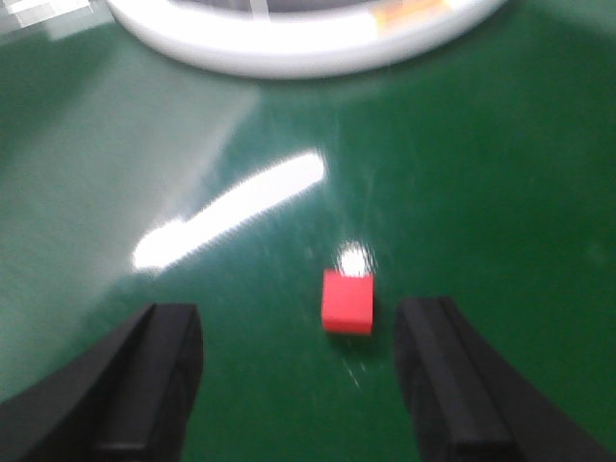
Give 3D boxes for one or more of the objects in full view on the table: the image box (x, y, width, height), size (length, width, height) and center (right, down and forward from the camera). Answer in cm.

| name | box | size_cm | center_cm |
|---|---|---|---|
| red cube | [321, 270, 52, 65] | [4.0, 3.5, 3.4] | [2.9, 5.5, 35.3] |

